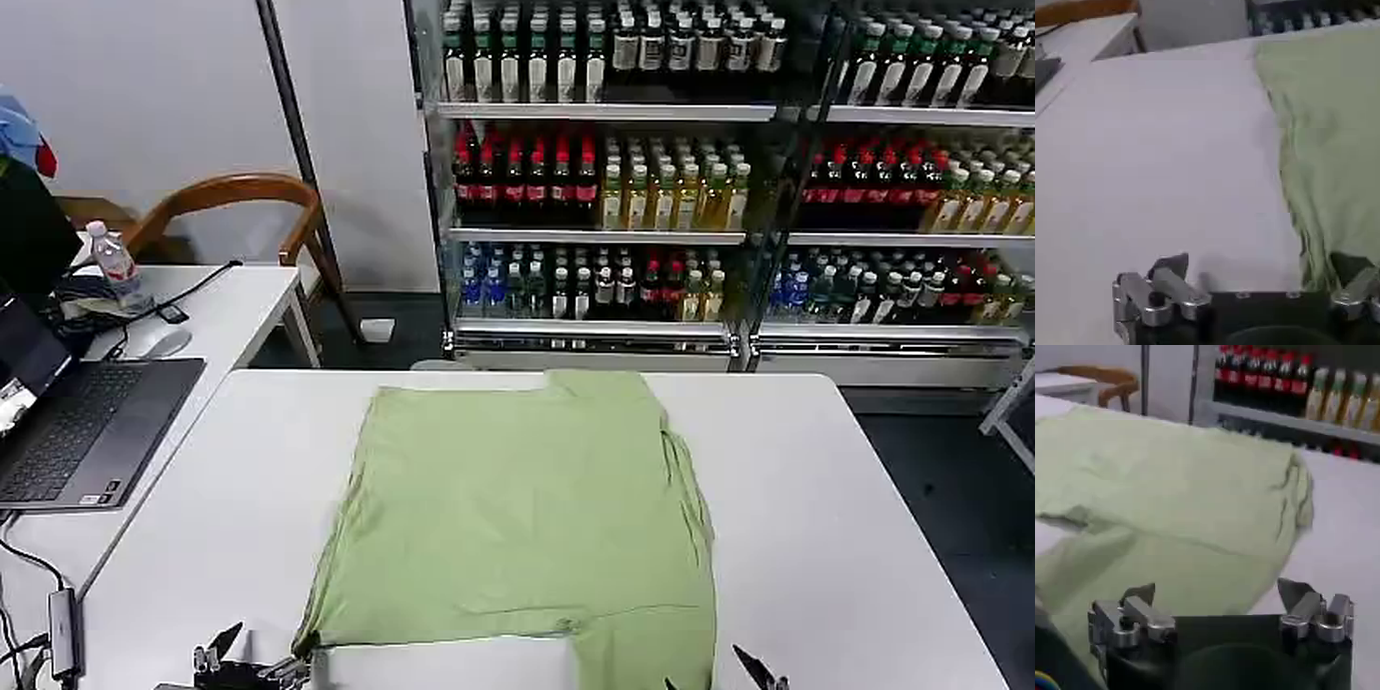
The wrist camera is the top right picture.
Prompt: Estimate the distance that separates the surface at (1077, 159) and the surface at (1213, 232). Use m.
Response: 0.20

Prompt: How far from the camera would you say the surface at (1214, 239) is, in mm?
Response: 260

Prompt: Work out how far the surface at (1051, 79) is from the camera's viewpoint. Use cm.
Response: 63

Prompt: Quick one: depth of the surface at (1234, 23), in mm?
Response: 1831

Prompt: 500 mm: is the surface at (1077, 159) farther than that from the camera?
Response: No.

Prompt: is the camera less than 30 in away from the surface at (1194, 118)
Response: Yes.

